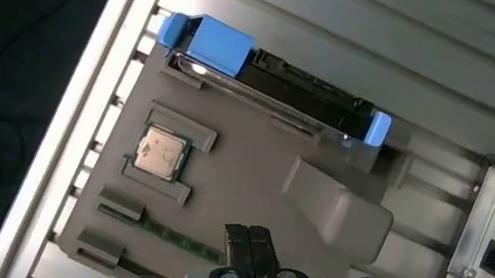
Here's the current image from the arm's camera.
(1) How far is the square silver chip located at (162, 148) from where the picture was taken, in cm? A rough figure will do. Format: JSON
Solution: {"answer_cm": 35}
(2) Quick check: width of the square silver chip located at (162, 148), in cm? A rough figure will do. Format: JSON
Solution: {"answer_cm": 4}
